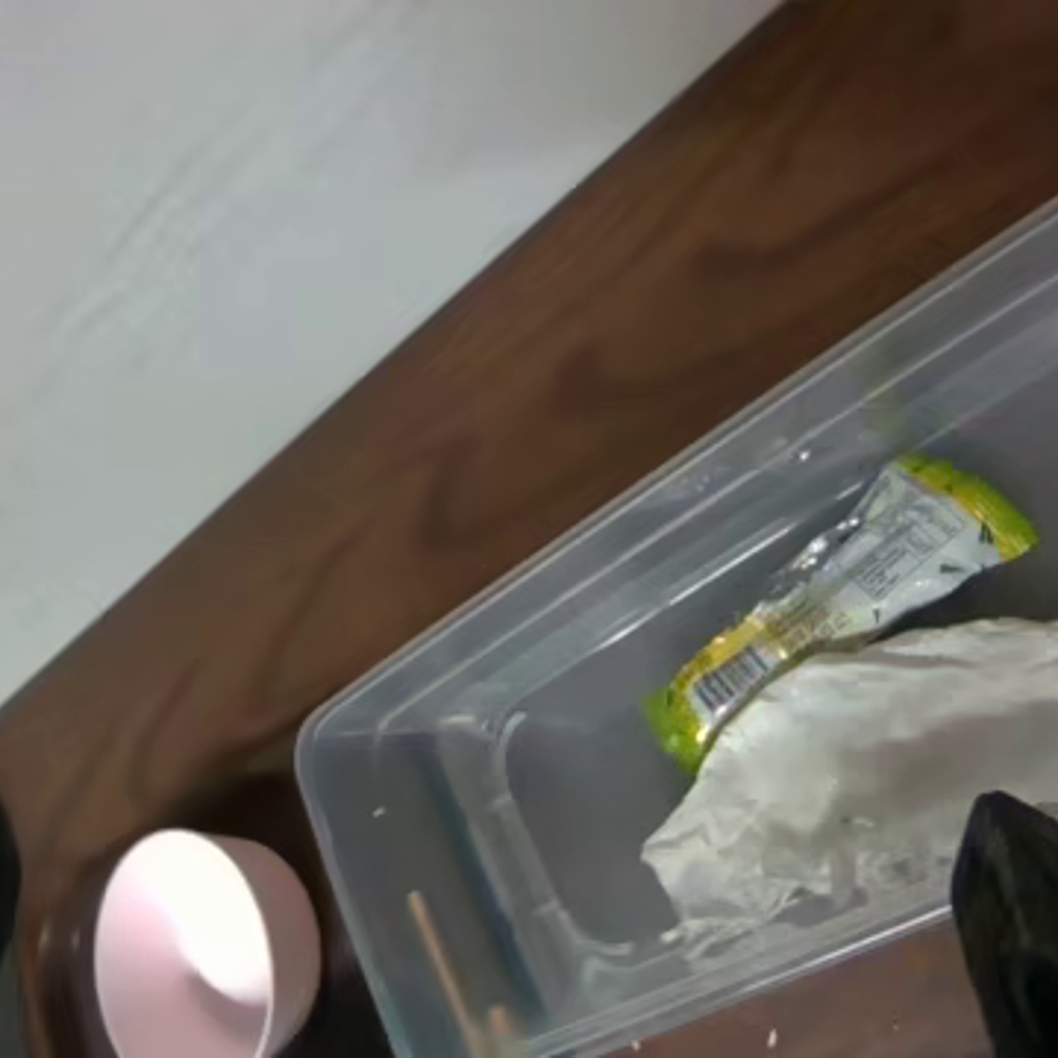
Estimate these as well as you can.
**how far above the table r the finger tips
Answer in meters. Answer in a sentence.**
I'd estimate 0.273 metres.

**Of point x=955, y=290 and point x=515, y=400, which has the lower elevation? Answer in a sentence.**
It's point x=515, y=400.

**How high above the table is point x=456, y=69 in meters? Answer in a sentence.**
It's 0.092 metres up.

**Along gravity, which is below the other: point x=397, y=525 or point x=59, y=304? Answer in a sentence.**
Point x=397, y=525 is lower.

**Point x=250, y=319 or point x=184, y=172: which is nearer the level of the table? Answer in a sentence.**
It's point x=250, y=319.

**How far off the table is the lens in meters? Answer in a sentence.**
It's 0.355 metres up.

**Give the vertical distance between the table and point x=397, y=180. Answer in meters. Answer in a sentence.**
Its height is 0.076 metres.

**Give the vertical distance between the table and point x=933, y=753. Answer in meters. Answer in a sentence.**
Its height is 0.027 metres.

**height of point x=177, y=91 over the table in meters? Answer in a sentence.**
It's 0.170 metres up.

